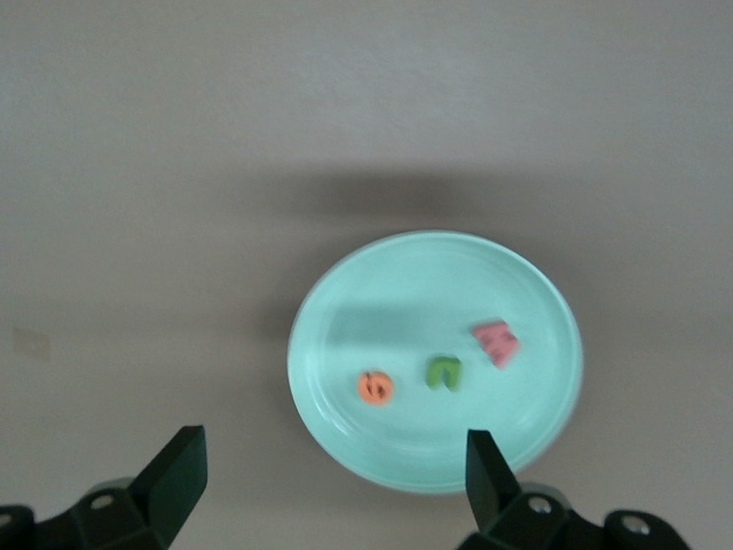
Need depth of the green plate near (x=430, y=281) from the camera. That's 12.0 in.
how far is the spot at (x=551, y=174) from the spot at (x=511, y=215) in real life I get 1.4 in.
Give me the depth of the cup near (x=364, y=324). I can't see the cup here.
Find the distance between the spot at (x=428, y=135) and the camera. Depth: 11.1 in.
